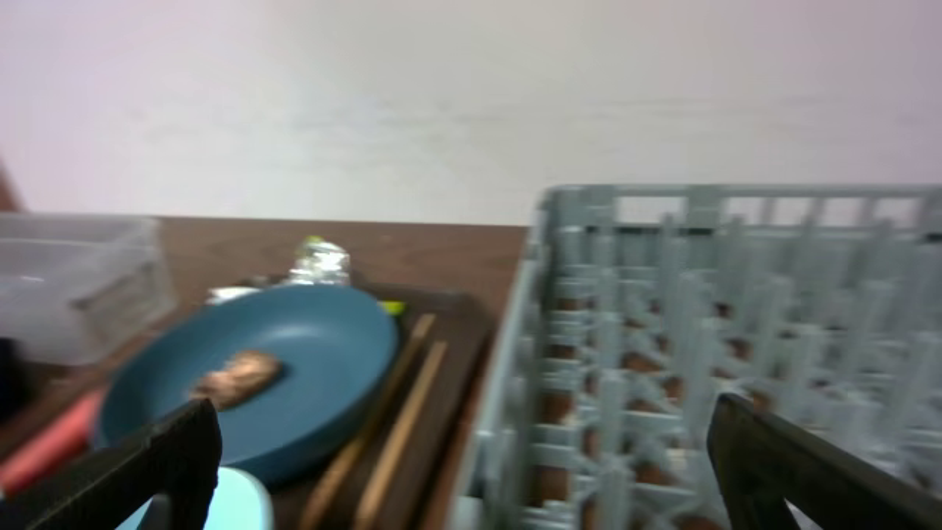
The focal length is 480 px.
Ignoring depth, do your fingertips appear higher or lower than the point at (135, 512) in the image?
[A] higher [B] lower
A

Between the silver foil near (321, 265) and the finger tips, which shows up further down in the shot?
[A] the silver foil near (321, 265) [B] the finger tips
B

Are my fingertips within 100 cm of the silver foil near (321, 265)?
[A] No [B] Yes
B

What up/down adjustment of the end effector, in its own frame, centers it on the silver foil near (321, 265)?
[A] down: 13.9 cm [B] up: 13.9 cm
A

